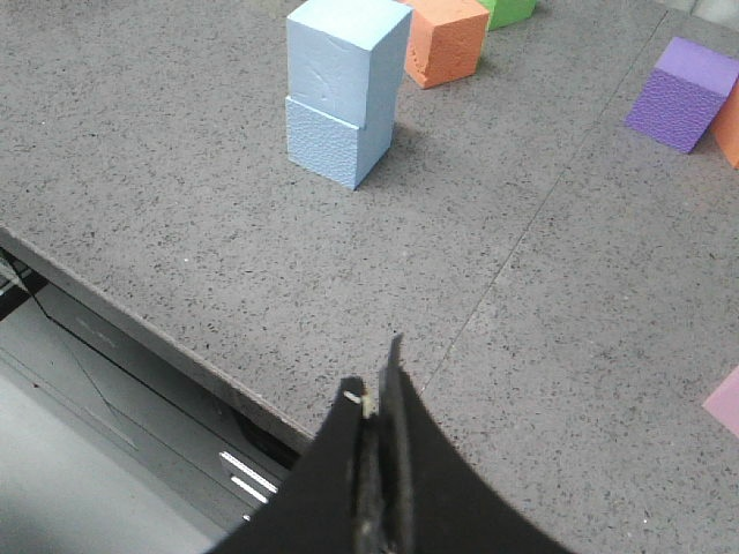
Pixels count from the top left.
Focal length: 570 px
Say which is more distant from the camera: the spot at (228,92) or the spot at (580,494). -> spot at (228,92)
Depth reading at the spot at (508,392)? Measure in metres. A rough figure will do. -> 0.34
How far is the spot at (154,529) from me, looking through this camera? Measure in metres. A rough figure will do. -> 1.02
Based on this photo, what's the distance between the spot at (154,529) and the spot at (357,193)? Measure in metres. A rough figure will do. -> 0.87
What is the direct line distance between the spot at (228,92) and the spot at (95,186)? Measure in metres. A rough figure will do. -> 0.14
